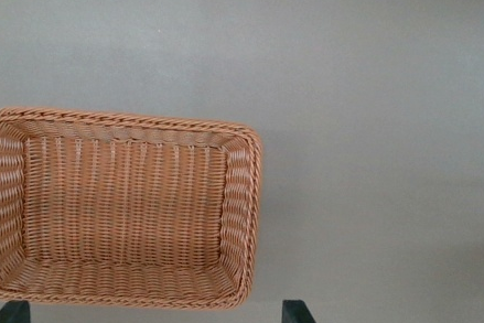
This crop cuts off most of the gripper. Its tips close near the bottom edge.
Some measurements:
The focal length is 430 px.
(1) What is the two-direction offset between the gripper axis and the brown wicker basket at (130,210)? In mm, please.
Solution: left: 65 mm and down: 62 mm
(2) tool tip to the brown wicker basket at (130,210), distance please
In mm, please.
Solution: about 437 mm
